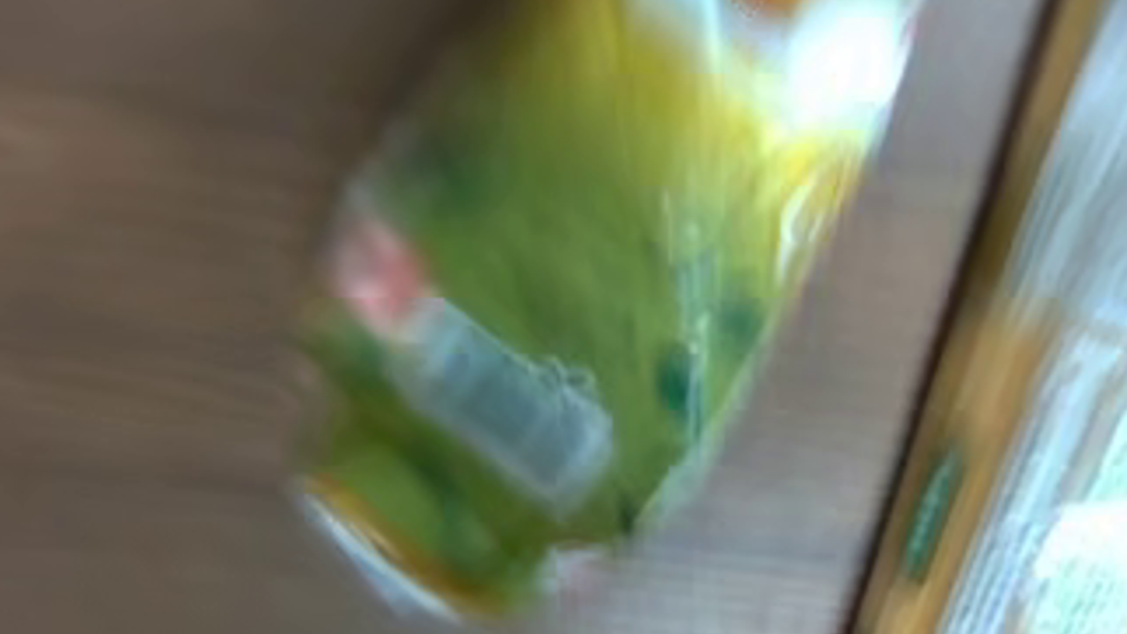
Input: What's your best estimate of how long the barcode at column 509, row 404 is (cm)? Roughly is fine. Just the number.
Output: 4
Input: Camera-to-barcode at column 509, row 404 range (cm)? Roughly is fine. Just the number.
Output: 19
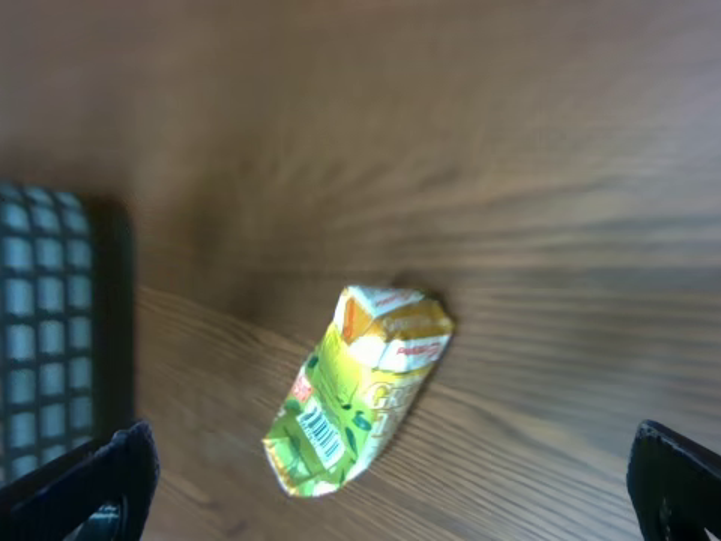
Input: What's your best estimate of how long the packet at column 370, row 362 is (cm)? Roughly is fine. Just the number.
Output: 13
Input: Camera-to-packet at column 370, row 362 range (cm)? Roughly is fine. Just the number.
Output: 24
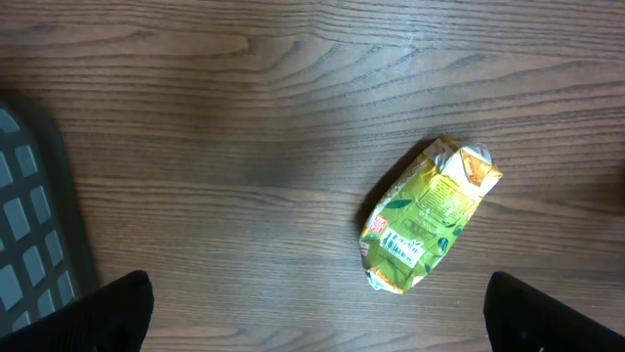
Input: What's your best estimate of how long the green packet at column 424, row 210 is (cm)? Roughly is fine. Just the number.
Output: 14
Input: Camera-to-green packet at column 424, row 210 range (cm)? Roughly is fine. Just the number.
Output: 24
